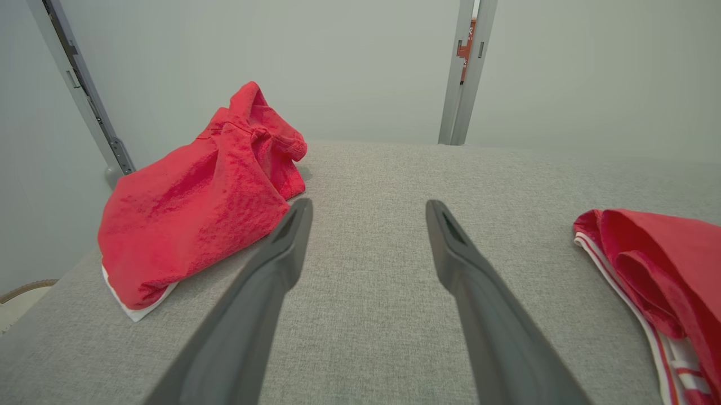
Guess how far the garment at (199, 211) is from the lens.

Roughly 23.7 centimetres

In the real world, how long is the garment at (199, 211)?

Roughly 22.6 centimetres

